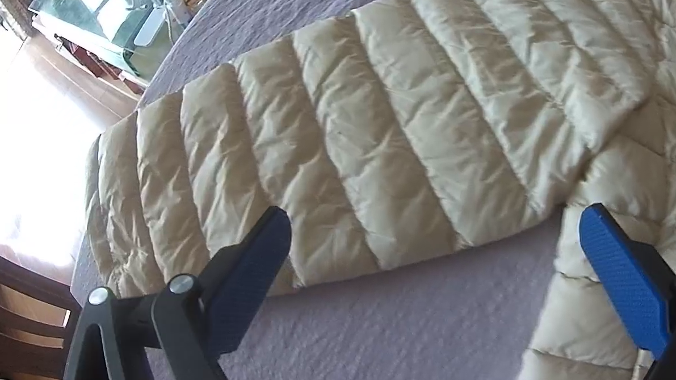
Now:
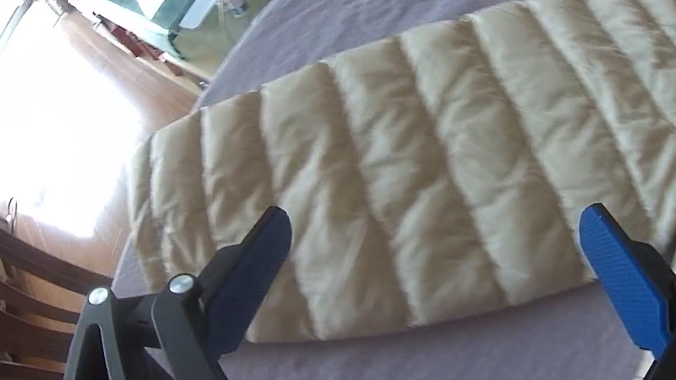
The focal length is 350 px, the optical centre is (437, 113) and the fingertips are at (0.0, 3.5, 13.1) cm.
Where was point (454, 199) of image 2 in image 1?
[328, 171]
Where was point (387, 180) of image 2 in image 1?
[272, 157]
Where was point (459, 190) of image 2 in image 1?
[333, 163]
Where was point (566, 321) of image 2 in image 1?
[445, 287]
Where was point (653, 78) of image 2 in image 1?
[528, 51]
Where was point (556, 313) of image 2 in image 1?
[434, 279]
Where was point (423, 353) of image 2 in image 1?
[312, 315]
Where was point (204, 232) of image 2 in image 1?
[137, 212]
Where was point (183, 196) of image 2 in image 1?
[121, 183]
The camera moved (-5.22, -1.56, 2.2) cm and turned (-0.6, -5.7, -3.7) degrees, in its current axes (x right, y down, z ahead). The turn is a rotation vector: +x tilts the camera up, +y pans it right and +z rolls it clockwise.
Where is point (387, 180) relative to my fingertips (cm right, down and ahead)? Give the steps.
In image 1: (272, 157)
Lens distortion: too large to triangulate
Depth ≈ 17.0 cm
Right of the camera = (x − centre x) × depth ÷ focal length = (387 − 437) × 17.0 ÷ 350 = -2.4 cm
Down from the camera = (y − centre y) × depth ÷ focal length = (180 − 113) × 17.0 ÷ 350 = 3.3 cm
From the fingertips = (right, down, depth) − fingertips = (-2.4, 3.3, 17.0) − (0.0, 3.5, 13.1) = (-2.4, -0.2, 3.9) cm
Between the fingers? no
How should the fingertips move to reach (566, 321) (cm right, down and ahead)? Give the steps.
In image 1: (445, 287)
Lens distortion: too large to triangulate
Depth ≈ 15.2 cm
Right of the camera ≈ 6.8 cm
Down from the camera ≈ 11.0 cm
From the fingertips = (right, down, depth) − fingertips = (6.8, 11.0, 15.2) − (0.0, 3.5, 13.1) = (6.8, 7.5, 2.1) cm
Between the fingers? no
